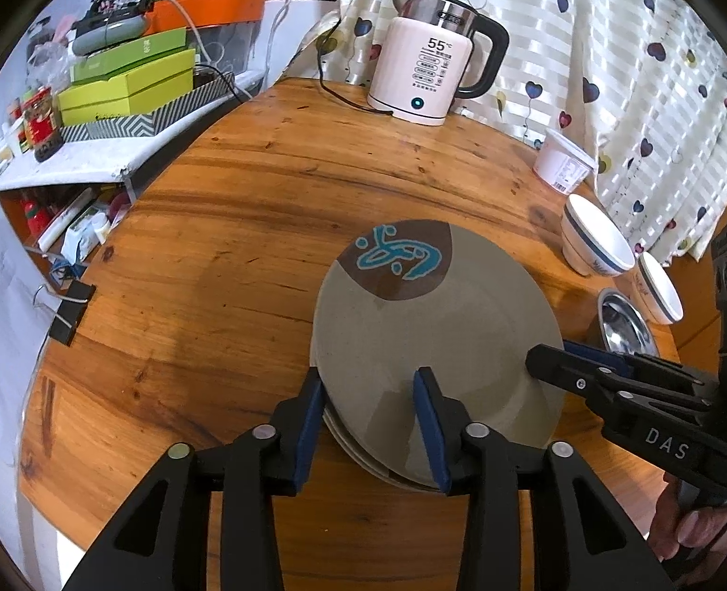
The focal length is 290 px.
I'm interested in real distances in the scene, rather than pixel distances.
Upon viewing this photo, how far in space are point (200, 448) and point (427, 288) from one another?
0.15 m

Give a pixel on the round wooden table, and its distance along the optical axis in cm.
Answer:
(218, 249), 18.8 cm

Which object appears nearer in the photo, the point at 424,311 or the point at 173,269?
the point at 424,311

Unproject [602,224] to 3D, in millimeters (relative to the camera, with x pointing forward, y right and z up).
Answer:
(269, 303, 92)

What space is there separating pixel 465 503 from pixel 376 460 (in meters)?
0.07

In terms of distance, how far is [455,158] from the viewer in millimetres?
358

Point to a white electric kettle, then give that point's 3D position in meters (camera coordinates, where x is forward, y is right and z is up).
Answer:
(431,74), at (0.342, 0.102, 0.339)

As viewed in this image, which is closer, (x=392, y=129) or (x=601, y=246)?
(x=601, y=246)

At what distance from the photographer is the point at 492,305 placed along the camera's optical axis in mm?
162

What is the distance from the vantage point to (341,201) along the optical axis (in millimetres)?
243

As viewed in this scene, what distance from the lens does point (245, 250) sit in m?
0.19

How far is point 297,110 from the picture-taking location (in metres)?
0.36

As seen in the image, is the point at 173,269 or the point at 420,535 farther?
the point at 173,269

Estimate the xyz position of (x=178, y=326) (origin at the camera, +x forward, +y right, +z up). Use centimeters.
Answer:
(15.0, -11.3, -1.8)

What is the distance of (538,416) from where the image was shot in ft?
0.42

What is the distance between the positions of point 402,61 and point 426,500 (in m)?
0.51

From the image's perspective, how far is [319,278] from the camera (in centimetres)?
19.2

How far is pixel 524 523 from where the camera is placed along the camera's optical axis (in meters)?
0.12

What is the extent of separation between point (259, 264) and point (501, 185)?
1.085 ft
